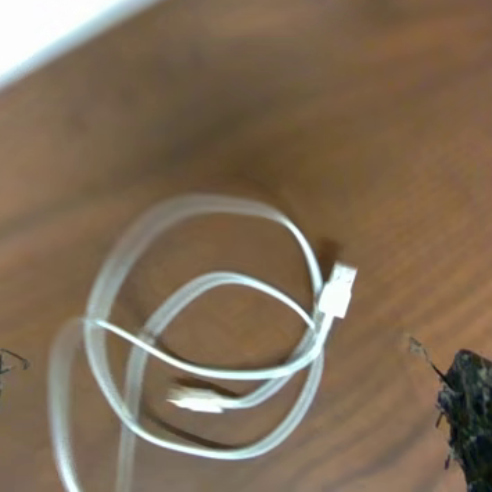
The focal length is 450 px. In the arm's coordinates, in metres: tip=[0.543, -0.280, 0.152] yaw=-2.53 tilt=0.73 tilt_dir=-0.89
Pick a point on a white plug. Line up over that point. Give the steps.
White plug: pixel (336, 297)
Going straight down, the gripper lands at: (224, 391)
Offset right in the picture ≈ 0.060 m
Offset up in the picture ≈ 0.049 m
Picture right, in the arm's axes = (cos(yaw), sin(yaw)) = (cos(-2.53), sin(-2.53)) = (-0.819, -0.574)
Picture up, in the arm's axes = (-sin(yaw), cos(yaw)) = (0.574, -0.819)
Move = offset right × picture right + offset up × picture up = 0.060 × (-0.819, -0.574) + 0.049 × (0.574, -0.819) = (-0.021, -0.075) m
Goal = tip + move = (0.543, -0.280) + (-0.021, -0.075) = (0.522, -0.355) m
Distance to move = √((-0.021)² + (-0.075)²) = 0.078 m
Already lined up (within 0.02 m)? 0.078 ≥ 0.02, so no
